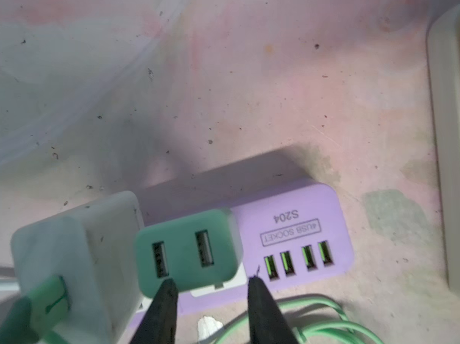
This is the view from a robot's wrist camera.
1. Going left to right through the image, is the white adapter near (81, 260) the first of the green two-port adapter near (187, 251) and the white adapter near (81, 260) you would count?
yes
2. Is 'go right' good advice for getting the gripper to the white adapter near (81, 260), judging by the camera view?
no
